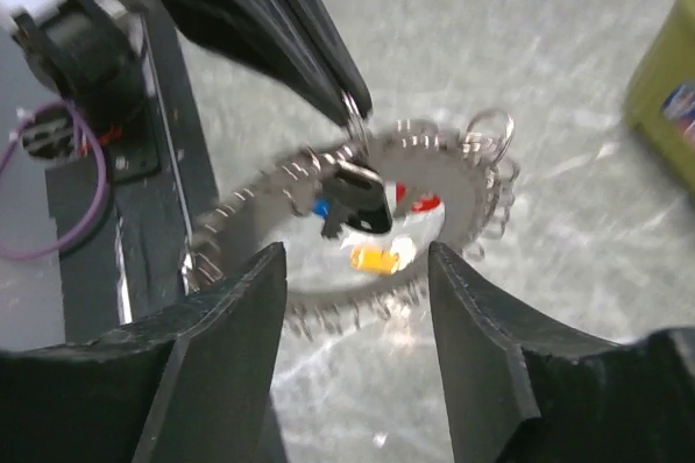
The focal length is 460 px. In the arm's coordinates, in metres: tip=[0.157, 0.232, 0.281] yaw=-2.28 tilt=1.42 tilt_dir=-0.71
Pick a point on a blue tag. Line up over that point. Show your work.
Blue tag: at (682, 109)
Where the gripper would land: (366, 387)
Gap right in the picture: about 0.300 m
Gap up in the picture: about 0.236 m
Picture right, in the arm's axes = (cos(yaw), sin(yaw)) = (cos(-2.28), sin(-2.28)) = (-0.651, -0.759)
Picture up, in the arm's axes = (-sin(yaw), cos(yaw)) = (0.759, -0.651)
Move = gap right * picture right + gap up * picture up = 0.300 * (-0.651, -0.759) + 0.236 * (0.759, -0.651) = (-0.016, -0.381) m
New position = tip + move = (0.157, 0.232) + (-0.016, -0.381) = (0.141, -0.149) m
Distance to move = sqrt((-0.016)^2 + (-0.381)^2) = 0.381 m
Lined up to begin with (within 0.02 m)? 0.381 >= 0.02, so no
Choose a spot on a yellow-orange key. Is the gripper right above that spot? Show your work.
Yellow-orange key: at (367, 258)
Where the gripper would land: (366, 387)
Gap right in the picture: about 0.000 m
Gap up in the picture: about 0.114 m
Picture right, in the arm's axes = (cos(yaw), sin(yaw)) = (cos(-2.28), sin(-2.28)) = (-0.651, -0.759)
Picture up, in the arm's axes = (-sin(yaw), cos(yaw)) = (0.759, -0.651)
Move = gap right * picture right + gap up * picture up = 0.000 * (-0.651, -0.759) + 0.114 * (0.759, -0.651) = (0.087, -0.074) m
New position = tip + move = (0.157, 0.232) + (0.087, -0.074) = (0.244, 0.158) m
Distance to move = sqrt(0.087^2 + (-0.074)^2) = 0.114 m
Lined up (within 0.02 m)? 0.114 >= 0.02, so no
